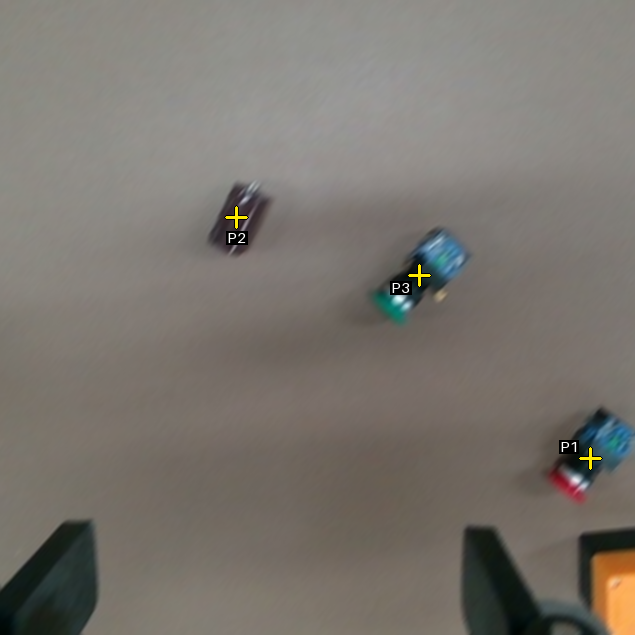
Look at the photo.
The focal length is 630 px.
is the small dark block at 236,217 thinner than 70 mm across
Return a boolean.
true

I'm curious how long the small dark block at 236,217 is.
approx. 58 mm

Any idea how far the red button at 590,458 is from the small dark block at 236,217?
approx. 361 mm

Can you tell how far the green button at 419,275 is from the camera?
approx. 496 mm

